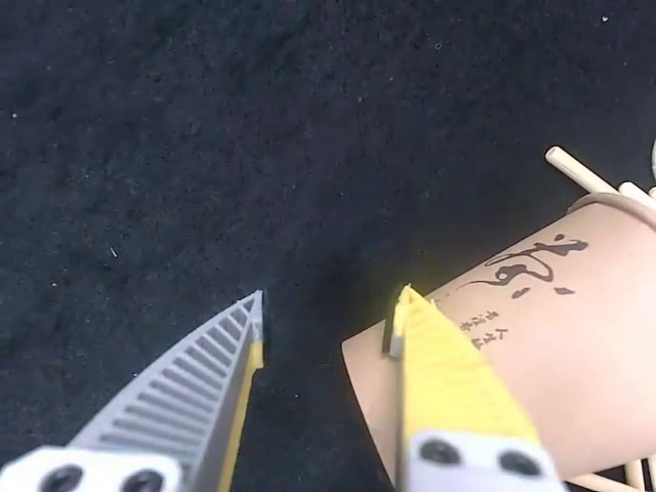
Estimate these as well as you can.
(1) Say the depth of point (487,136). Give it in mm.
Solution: About 166 millimetres.
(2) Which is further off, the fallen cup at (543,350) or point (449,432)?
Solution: The fallen cup at (543,350).
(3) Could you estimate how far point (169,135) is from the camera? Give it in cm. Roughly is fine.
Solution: About 16 centimetres.
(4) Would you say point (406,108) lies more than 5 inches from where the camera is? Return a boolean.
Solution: True
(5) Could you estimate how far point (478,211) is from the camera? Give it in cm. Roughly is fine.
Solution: About 17 centimetres.
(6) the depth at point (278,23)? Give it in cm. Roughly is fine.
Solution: About 16 centimetres.
